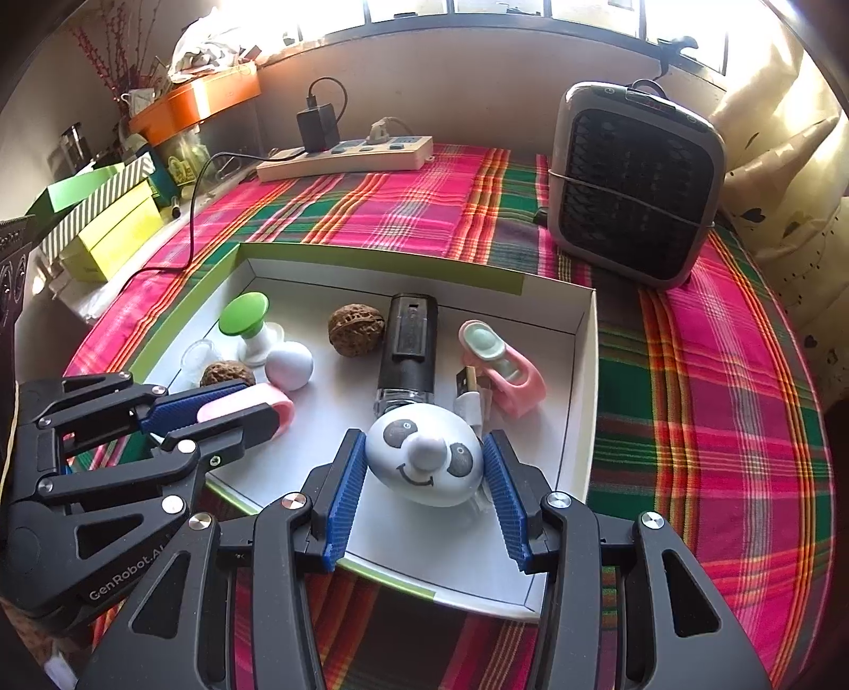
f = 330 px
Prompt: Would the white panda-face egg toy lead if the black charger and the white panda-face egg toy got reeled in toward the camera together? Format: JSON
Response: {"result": "yes"}

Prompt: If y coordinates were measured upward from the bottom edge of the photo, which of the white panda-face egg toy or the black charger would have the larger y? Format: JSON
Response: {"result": "the black charger"}

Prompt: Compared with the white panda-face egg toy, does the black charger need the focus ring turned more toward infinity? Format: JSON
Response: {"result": "yes"}

